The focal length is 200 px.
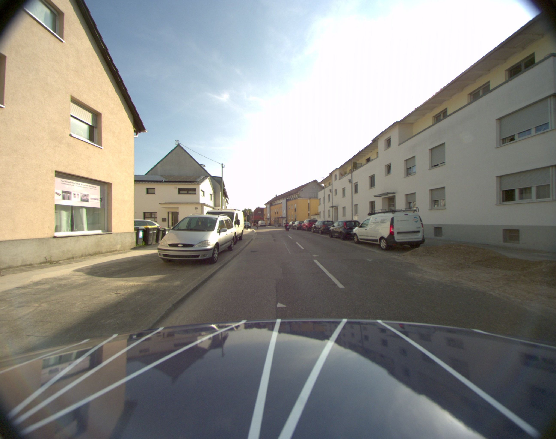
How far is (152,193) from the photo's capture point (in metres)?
21.1

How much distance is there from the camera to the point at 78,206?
7.16 m

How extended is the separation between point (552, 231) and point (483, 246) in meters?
2.45

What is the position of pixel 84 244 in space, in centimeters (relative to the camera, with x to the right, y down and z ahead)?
(-710, 83, 712)

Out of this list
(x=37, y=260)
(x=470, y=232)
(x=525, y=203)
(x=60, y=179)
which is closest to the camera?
(x=37, y=260)

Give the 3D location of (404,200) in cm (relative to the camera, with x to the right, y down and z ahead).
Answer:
(1003, -168, 1558)

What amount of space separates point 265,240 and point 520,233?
14093mm

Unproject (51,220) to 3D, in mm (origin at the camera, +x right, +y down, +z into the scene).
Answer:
(-7098, -29, 6089)

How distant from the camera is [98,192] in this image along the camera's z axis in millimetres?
7944

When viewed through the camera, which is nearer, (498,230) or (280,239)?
(498,230)

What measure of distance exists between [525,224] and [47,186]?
17757 millimetres

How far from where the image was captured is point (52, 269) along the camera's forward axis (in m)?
5.98

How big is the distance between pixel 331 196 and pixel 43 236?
106 ft

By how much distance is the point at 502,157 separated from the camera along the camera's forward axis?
907 cm

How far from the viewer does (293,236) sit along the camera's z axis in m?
19.2

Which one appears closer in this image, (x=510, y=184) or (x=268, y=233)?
(x=510, y=184)

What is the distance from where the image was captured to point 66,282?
190 inches

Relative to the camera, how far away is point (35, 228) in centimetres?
573

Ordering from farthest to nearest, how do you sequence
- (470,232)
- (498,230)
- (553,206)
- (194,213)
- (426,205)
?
(194,213) > (426,205) > (470,232) > (498,230) > (553,206)

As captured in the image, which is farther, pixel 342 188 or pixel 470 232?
pixel 342 188

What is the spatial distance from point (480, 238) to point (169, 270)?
47.2 feet

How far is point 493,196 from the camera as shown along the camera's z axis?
371 inches

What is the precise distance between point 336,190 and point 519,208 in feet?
78.6
